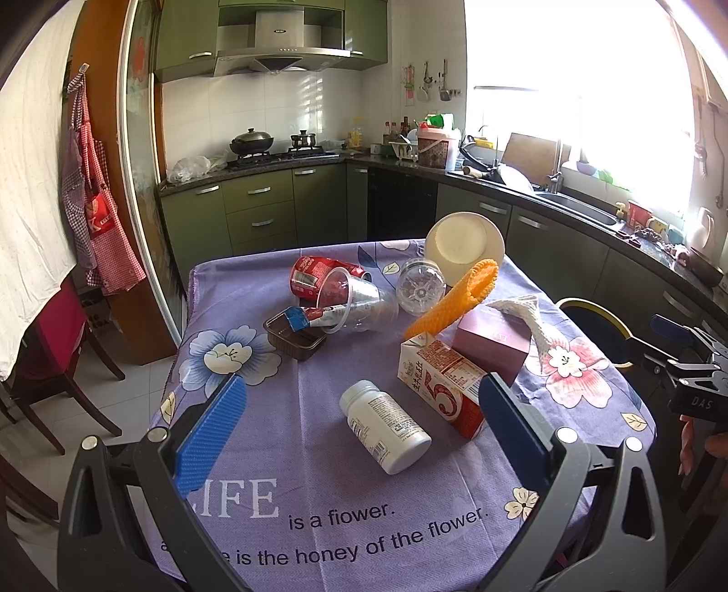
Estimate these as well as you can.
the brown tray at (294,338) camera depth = 0.309 meters
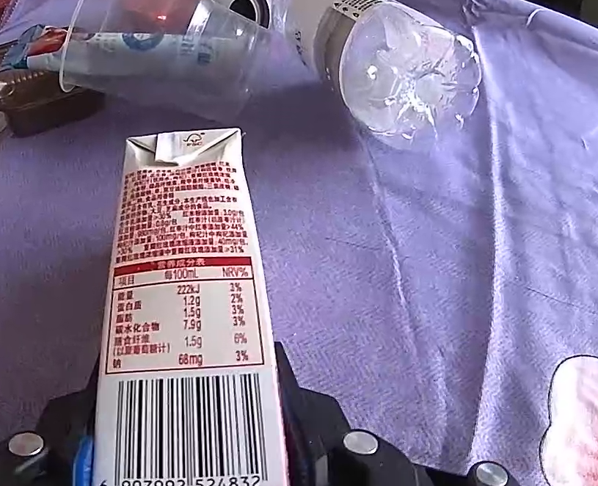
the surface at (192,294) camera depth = 0.091 meters
